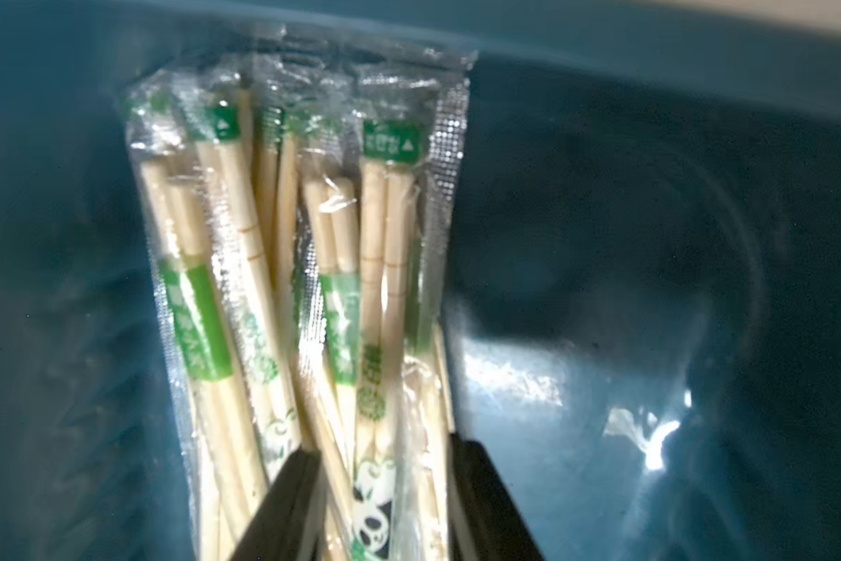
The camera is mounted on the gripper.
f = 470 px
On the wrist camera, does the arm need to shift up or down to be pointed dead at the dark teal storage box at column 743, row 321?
It has to go up to point at the dark teal storage box.
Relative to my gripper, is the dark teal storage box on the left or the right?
Right, that's it.
